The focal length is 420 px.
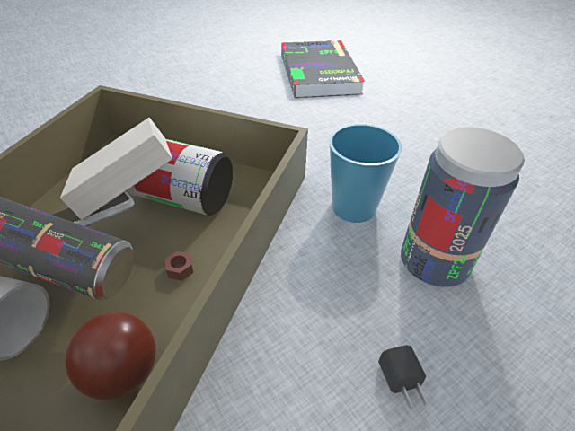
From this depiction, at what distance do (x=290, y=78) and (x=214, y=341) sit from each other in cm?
50.9

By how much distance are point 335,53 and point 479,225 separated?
0.527 metres

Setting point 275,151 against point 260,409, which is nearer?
point 260,409

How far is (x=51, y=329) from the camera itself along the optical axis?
0.384m

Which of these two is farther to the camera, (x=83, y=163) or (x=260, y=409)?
(x=83, y=163)

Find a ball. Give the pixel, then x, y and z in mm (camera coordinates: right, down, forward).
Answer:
[110, 356], at (-128, 102, 303)

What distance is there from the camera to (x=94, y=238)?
0.341 metres

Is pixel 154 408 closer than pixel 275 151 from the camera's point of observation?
Yes

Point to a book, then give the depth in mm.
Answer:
[321,69], 729 mm

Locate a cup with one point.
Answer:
(360, 179)

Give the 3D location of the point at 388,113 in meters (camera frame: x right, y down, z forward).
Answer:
(0.164, -0.165, 0.675)

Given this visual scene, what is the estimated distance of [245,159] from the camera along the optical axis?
55.9 cm

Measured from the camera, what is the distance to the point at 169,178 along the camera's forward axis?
17.82 inches

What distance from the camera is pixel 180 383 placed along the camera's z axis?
31.5cm

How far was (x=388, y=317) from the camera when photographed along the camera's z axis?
403mm

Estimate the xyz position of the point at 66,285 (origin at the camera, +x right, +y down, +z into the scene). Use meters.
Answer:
(-0.179, 0.056, 0.337)

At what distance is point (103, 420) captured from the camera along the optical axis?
328mm

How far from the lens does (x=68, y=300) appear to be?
40.7 cm

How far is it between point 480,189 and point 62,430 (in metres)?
0.380

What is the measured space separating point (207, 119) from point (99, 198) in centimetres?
20.1

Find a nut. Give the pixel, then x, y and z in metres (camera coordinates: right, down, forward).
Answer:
[181,270], at (-0.106, 0.056, 0.418)
